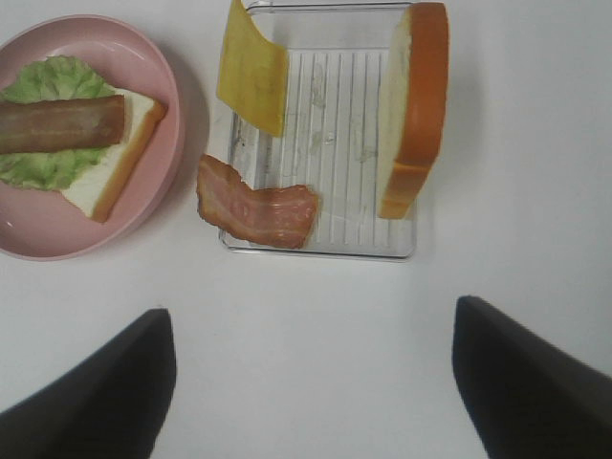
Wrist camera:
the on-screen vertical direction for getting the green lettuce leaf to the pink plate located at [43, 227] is down
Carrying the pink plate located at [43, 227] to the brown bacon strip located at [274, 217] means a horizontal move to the right in the frame.
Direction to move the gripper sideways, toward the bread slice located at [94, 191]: left.
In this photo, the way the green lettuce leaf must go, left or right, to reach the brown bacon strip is right.
